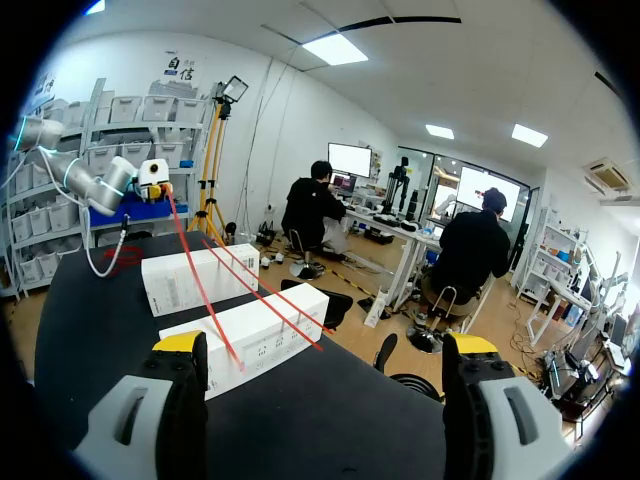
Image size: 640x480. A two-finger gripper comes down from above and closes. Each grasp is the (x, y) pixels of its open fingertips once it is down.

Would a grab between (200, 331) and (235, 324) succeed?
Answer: Yes

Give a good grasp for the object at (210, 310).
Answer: [[199, 327], [233, 320]]

